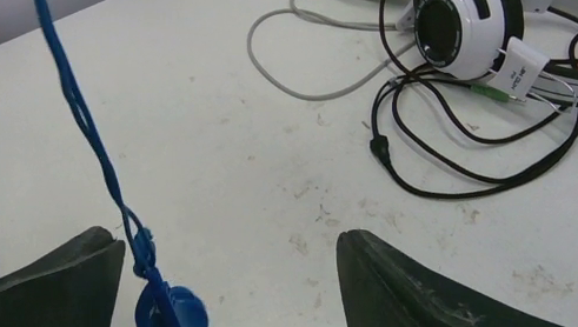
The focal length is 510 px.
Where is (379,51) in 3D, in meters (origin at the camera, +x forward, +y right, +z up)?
(0.551, 0.093, 0.118)

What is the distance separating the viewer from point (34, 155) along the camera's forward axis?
0.492 m

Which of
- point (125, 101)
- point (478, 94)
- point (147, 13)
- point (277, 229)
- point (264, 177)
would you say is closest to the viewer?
point (277, 229)

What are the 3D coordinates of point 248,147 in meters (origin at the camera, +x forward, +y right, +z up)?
(0.476, -0.038, 0.015)

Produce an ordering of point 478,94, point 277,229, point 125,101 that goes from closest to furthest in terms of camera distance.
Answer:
point 277,229, point 478,94, point 125,101

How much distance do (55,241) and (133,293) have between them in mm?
95

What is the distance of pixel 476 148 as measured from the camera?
0.455 m

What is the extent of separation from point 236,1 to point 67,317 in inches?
22.99

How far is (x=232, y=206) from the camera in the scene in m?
0.433

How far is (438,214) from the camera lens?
415 mm

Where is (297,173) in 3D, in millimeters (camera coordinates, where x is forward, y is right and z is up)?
(452, 6, -9)

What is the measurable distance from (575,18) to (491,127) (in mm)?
164

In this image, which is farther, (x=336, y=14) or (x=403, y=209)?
(x=336, y=14)

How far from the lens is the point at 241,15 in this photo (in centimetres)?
61.6

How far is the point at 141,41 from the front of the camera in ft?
1.975

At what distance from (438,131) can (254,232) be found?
190 mm

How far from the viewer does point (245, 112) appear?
508 mm

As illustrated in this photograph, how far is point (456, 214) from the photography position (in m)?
0.414

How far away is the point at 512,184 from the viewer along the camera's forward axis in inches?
16.69

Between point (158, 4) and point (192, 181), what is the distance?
30.9 cm

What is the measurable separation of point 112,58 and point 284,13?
20.9cm

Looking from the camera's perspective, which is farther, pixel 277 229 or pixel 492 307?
pixel 277 229

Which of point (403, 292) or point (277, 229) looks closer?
point (403, 292)
